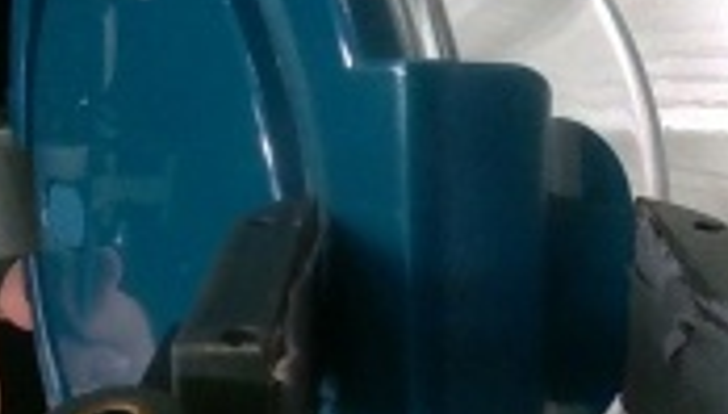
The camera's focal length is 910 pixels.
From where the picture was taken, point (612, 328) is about 103 mm away.
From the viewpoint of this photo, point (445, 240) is 93 mm away.
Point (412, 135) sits 92 mm from the camera.
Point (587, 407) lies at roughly 104 mm from the camera.
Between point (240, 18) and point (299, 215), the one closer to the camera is point (299, 215).
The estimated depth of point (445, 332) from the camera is 93 mm.
